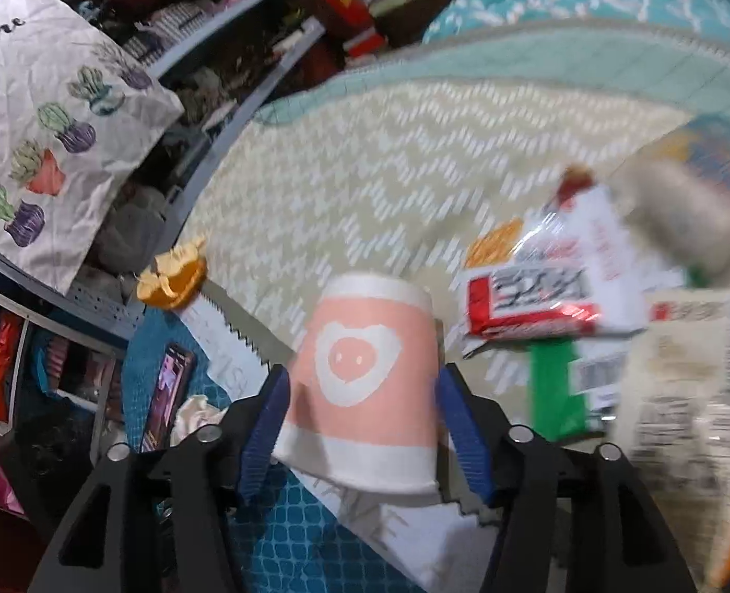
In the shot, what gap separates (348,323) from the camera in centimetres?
12.7

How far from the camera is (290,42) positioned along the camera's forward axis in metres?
1.138

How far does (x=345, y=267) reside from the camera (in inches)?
7.96

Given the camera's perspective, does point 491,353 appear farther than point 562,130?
No

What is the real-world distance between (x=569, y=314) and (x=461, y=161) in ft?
0.446

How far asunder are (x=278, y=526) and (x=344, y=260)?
0.554 ft

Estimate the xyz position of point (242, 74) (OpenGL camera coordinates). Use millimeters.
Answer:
(-475, 866, -970)

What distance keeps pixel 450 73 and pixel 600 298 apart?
10.60 inches

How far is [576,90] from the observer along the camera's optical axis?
171 mm

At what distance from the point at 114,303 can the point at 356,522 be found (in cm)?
80.5

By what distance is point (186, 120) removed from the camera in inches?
36.38

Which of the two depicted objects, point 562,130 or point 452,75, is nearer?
point 562,130

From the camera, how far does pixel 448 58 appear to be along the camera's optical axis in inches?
10.55

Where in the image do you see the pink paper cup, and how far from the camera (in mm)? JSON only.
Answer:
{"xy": [368, 378], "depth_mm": 116}

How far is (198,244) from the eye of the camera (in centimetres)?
38.4

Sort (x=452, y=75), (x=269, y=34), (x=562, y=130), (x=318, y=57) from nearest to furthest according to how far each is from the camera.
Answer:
(x=562, y=130) → (x=452, y=75) → (x=269, y=34) → (x=318, y=57)

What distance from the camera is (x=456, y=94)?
0.235 metres

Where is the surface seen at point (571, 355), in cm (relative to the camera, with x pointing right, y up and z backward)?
(7.7, -2.2, -10.1)
